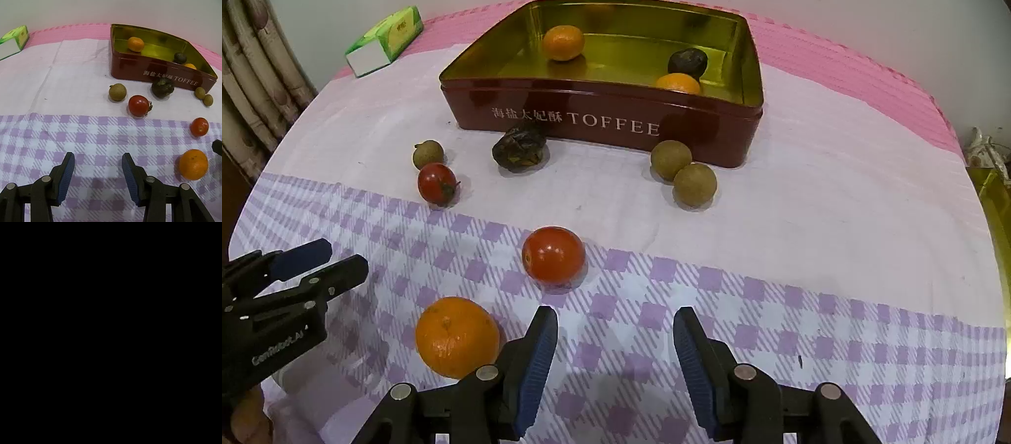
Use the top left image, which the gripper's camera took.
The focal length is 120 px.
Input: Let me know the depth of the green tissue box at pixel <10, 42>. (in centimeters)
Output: 23.6 centimeters.
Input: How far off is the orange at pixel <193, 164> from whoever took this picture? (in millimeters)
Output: 107 millimeters.
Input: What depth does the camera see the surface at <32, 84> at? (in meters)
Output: 0.193 meters.
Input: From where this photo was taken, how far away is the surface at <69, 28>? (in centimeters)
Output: 35.9 centimeters.
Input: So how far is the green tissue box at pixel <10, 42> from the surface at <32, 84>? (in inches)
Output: 8.8 inches.
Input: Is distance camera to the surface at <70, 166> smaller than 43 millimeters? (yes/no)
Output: No.
